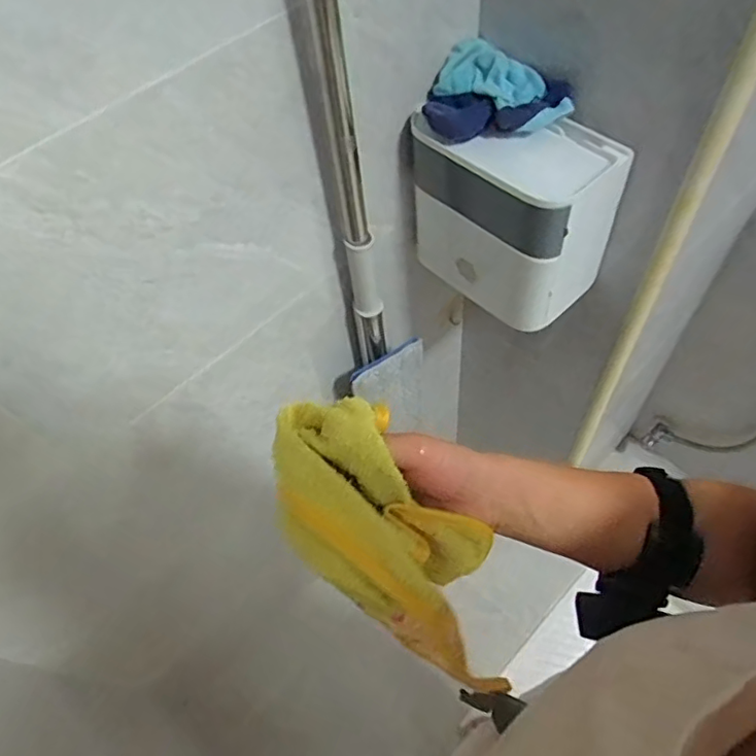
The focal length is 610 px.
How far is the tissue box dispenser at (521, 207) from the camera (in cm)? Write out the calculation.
Edges: (412, 160), (633, 160)
True size ≈ 25.5 cm
Size in the image = 633 − 412 = 221 px
Distance = focal length × true size / size in the image = 610 × 25.5 / 221 = 70.4 cm
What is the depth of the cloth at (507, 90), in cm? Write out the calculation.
Edges: (423, 105), (574, 104)
True size ≈ 15.8 cm
Size in the image = √((574 − 423)² + (105 − 104)²) = 151 px
Distance = focal length × true size / size in the image = 610 × 15.8 / 151 = 63.8 cm
